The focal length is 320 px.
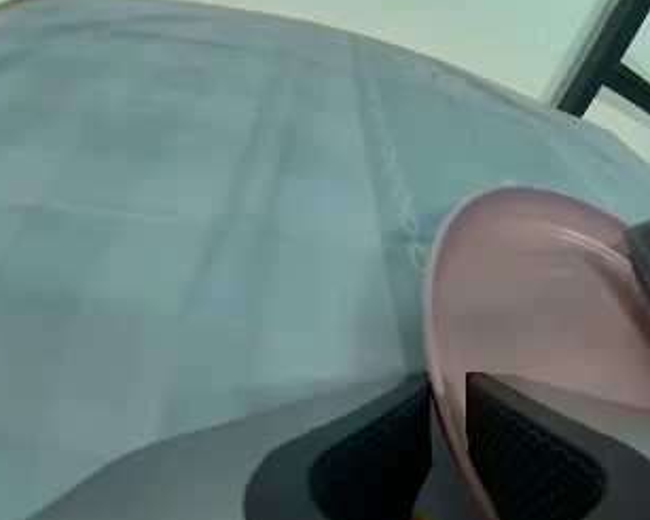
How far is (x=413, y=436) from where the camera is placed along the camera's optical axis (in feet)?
0.30

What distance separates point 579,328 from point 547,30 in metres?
1.05

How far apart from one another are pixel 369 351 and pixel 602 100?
1292 mm

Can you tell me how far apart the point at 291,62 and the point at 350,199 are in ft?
0.76

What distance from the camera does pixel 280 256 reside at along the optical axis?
0.15 meters

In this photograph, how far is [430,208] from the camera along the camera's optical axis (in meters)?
0.20

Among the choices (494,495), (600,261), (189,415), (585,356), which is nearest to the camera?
(494,495)

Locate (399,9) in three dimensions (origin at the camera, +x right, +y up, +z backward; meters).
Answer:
(0.151, 0.677, -0.702)

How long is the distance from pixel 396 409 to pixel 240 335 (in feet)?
0.22

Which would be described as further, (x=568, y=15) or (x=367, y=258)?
(x=568, y=15)

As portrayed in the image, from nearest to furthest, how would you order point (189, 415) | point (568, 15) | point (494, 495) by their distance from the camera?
point (494, 495) → point (189, 415) → point (568, 15)

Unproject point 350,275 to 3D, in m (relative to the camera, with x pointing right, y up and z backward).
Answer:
(0.011, -0.007, -0.153)

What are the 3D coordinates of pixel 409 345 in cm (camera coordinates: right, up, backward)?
(3.4, -3.7, -13.3)

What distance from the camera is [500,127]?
0.34 m

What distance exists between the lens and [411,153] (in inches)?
9.50

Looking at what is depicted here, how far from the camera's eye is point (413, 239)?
17.5 centimetres

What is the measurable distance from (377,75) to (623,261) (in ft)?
1.14

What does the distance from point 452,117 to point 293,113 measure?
191mm

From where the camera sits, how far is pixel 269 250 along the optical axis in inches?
6.10

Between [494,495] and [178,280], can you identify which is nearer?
[494,495]

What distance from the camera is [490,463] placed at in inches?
3.30

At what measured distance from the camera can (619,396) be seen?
118mm

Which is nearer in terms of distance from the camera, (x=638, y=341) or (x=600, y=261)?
(x=638, y=341)
